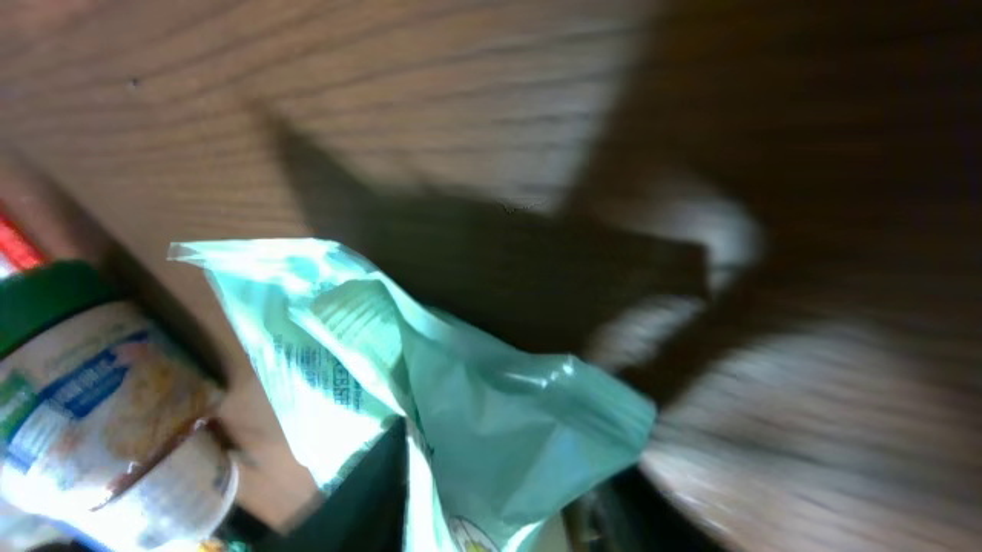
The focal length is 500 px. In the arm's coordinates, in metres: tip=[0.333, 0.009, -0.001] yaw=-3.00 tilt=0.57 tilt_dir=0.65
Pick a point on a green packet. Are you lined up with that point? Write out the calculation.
Green packet: at (527, 423)
Spot straight below the gripper: (518, 403)
Error right in the image ≈ 0.009 m
Error up in the image ≈ 0.019 m, after correcting for the viewing angle (in raw pixels, the point is below the landing spot)
Image right, in the arm's axes = (cos(yaw), sin(yaw)) = (cos(-3.00), sin(-3.00)) = (-0.990, -0.141)
Image up, in the arm's axes = (-sin(yaw), cos(yaw)) = (0.141, -0.990)
Move = error right · image right + error up · image up = 0.009 · (-0.990, -0.141) + 0.019 · (0.141, -0.990) = (-0.006, -0.020) m
New position = tip + move = (0.333, 0.009) + (-0.006, -0.020) = (0.327, -0.011) m
Length of the move = √((-0.006)² + (-0.020)²) = 0.021 m
Lined up (within 0.02 m)? 0.021 ≥ 0.02, so no
